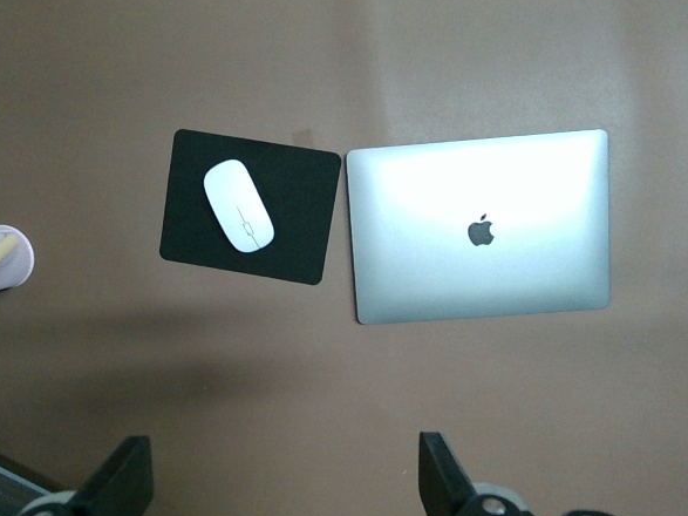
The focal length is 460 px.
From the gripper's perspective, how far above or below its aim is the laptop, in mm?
up: 83 mm

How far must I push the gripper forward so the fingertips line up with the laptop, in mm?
around 382 mm

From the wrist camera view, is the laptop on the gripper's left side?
no

